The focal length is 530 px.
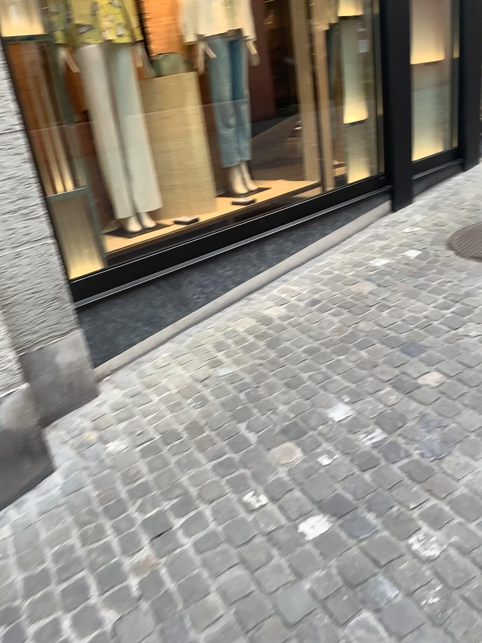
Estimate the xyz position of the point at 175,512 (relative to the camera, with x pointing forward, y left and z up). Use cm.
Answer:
(185, 22, -69)

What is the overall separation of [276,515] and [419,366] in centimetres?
97

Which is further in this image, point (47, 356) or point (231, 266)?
point (231, 266)

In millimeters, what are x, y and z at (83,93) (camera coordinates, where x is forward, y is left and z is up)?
(2945, 868, 1224)

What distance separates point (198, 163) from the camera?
3.45 meters

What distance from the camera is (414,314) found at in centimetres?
272

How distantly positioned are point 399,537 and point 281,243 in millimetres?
2134

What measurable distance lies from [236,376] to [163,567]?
3.36ft

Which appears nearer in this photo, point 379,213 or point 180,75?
point 180,75

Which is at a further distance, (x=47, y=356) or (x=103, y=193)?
(x=103, y=193)

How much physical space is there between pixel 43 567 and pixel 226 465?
2.31 ft

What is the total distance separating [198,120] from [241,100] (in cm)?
67

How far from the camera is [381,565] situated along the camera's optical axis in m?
1.53

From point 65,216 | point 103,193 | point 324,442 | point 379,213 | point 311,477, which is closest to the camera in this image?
point 311,477

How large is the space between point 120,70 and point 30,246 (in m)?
1.38

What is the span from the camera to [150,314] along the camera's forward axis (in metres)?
2.86

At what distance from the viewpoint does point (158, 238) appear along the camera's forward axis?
2906 millimetres

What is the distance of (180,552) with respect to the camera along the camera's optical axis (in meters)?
1.70

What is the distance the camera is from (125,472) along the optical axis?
6.82ft

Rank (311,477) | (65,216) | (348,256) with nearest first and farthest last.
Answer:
1. (311,477)
2. (65,216)
3. (348,256)

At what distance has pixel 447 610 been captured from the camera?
139cm

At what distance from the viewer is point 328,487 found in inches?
71.9

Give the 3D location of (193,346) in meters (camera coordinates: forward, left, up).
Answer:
(2.85, 0.25, -0.17)
